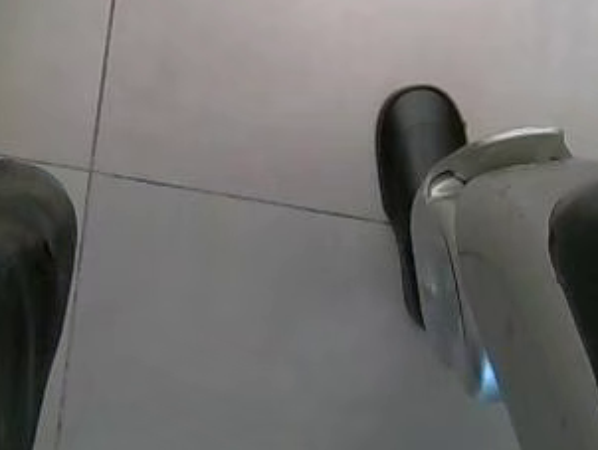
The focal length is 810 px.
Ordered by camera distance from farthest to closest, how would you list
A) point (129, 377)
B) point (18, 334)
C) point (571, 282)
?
1. point (129, 377)
2. point (571, 282)
3. point (18, 334)

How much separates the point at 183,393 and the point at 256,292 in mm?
106

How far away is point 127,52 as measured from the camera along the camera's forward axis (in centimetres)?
61.0

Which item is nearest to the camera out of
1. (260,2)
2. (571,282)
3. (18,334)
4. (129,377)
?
(18,334)

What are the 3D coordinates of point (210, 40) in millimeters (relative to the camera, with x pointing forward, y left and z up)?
(608, 67, 141)

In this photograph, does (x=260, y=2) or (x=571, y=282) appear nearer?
(x=571, y=282)

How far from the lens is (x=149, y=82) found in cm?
61.6

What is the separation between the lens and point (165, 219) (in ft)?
2.10

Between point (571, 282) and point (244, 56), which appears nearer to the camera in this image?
point (571, 282)

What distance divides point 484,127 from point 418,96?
0.197 feet

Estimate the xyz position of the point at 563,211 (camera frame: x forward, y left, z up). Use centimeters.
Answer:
(10.7, -3.4, 0.2)

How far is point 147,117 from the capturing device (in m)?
0.62

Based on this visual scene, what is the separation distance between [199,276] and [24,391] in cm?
57.4

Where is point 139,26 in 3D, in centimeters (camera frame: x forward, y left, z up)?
(60.6, 12.2, 15.2)

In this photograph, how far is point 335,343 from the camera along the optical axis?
65.9 centimetres

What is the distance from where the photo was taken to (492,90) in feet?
2.01

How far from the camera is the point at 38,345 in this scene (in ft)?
0.27

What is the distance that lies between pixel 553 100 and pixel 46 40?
39.1 cm

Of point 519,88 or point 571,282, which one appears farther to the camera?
point 519,88

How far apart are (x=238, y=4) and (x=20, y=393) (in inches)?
21.83

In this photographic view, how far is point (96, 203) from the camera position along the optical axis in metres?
0.64

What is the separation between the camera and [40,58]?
61.4cm

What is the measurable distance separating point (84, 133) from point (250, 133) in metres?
0.13
